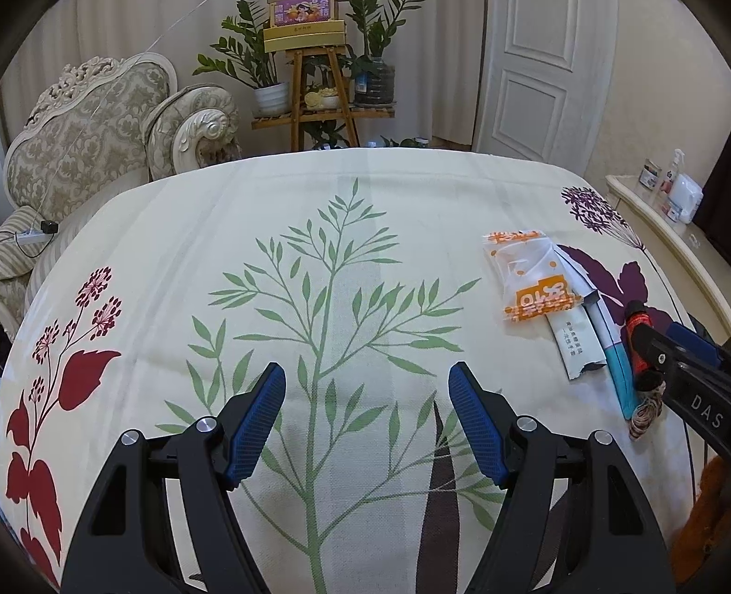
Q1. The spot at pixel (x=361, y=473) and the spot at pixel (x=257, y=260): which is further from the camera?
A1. The spot at pixel (x=257, y=260).

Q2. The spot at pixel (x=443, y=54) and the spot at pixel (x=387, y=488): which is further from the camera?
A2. The spot at pixel (x=443, y=54).

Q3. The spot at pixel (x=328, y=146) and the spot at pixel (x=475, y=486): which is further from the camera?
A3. The spot at pixel (x=328, y=146).

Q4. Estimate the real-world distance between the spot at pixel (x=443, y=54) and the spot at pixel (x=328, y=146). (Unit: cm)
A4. 114.8 centimetres.

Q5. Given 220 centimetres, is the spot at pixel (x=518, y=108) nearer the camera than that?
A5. Yes.

